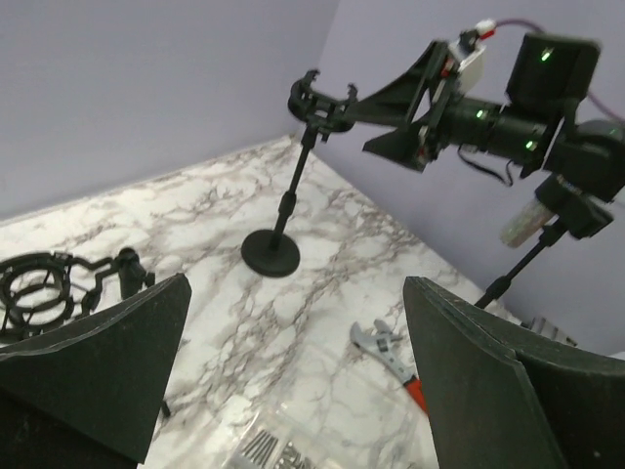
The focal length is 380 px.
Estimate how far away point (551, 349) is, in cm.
7.8
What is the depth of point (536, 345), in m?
0.080
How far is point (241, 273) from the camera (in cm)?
66.3
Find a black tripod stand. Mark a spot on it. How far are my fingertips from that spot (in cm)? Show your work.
Where the fingertips would meet: pixel (298, 287), depth ≈ 14.9 cm
Black tripod stand: pixel (270, 251), depth ≈ 69.8 cm
Ahead = object depth − fingertip depth = 69.8 − 14.9 = 54.9 cm
Right of the fingertips ≈ -7.6 cm
Down from the fingertips ≈ 0.4 cm
Total distance = √(ahead² + right² + down²) = √(54.9² + (-7.6)² + 0.4²) = 55.4 cm
